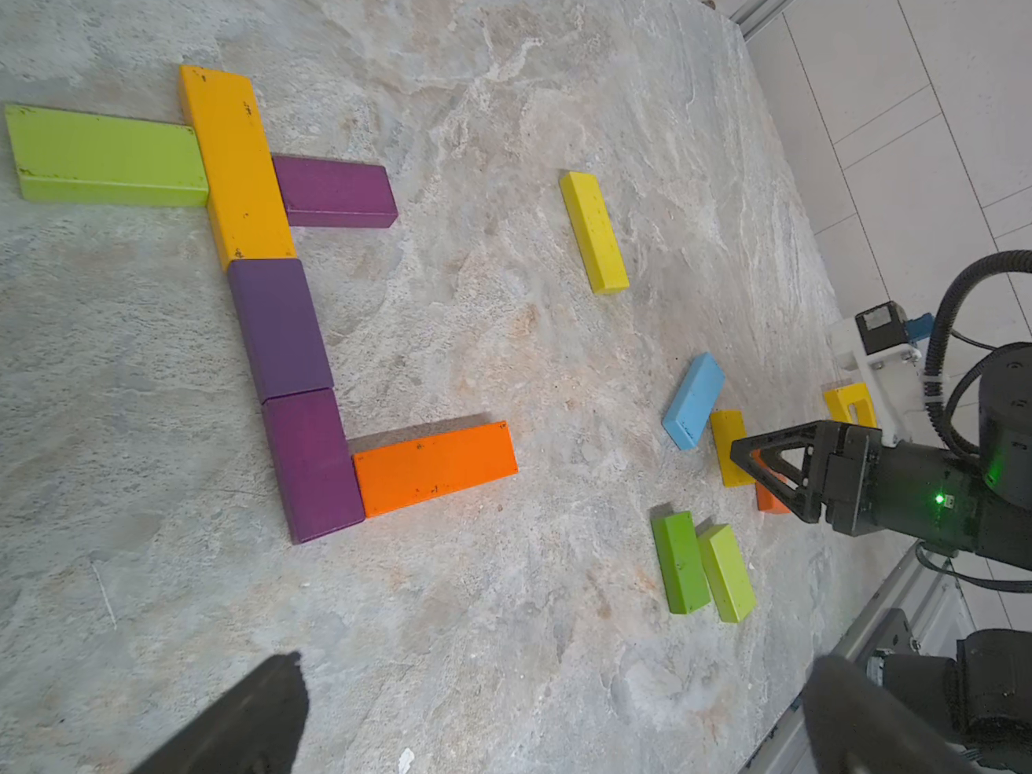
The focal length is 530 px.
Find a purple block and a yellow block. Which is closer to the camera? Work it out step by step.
Purple block: at (336, 194), depth ≈ 26.6 cm
Yellow block: at (252, 233), depth ≈ 23.4 cm
Depths: 23.4 < 26.6
Answer: yellow block
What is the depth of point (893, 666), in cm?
46.6
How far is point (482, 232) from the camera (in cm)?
33.7
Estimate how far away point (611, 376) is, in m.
0.38
